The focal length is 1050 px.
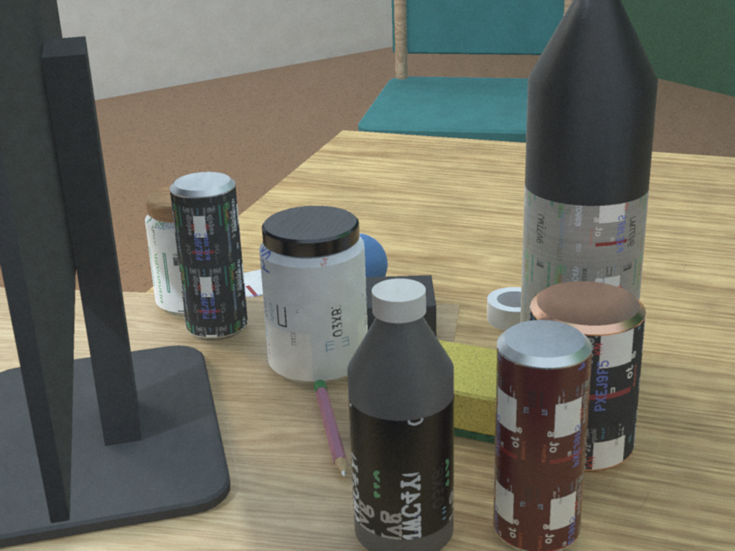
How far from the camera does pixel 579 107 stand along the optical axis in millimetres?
690

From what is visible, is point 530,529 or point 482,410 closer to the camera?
point 530,529

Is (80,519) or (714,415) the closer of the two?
(80,519)

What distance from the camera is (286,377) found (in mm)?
810

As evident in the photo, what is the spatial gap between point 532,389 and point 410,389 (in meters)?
0.067

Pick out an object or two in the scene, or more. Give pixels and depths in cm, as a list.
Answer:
- pencil (331, 426): 73.9 cm
- jar (313, 291): 77.1 cm

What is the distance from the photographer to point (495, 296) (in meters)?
0.903

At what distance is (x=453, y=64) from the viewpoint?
14.746ft

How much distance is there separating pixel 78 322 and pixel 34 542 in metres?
0.305

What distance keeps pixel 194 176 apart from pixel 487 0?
162.0 centimetres

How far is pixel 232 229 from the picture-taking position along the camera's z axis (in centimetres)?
85.1

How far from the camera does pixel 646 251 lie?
1027 millimetres

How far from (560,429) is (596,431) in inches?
4.14

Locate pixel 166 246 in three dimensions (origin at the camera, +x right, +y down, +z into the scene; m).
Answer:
(-0.171, -0.025, 0.894)

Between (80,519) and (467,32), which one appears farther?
(467,32)

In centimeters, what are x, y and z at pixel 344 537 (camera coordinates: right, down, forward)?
(-1.4, 16.1, 64.2)

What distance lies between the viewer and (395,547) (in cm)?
61.8

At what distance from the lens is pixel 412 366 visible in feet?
1.889
